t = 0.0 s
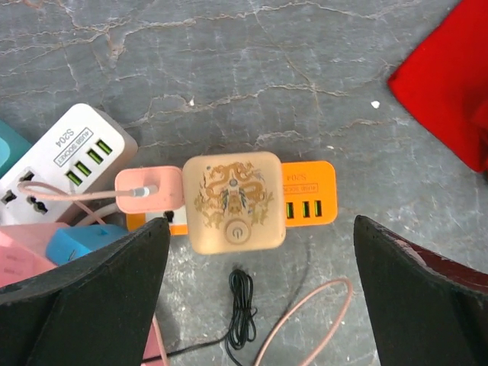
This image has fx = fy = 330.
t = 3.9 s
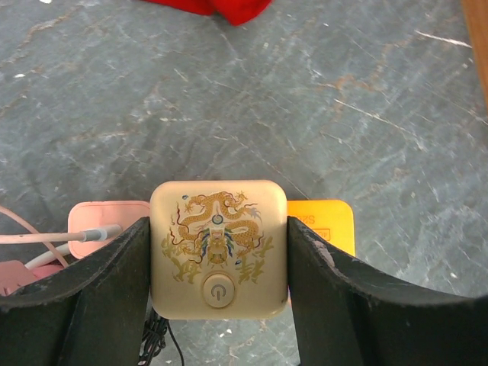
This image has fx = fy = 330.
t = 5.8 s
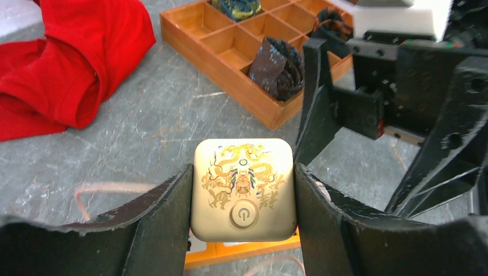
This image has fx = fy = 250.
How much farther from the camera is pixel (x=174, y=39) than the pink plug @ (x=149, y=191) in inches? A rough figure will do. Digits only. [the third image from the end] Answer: 3
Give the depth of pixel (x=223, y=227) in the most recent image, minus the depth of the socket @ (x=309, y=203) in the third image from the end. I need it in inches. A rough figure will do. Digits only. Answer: -5
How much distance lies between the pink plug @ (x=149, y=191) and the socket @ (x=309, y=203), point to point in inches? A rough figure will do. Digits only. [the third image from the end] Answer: 5
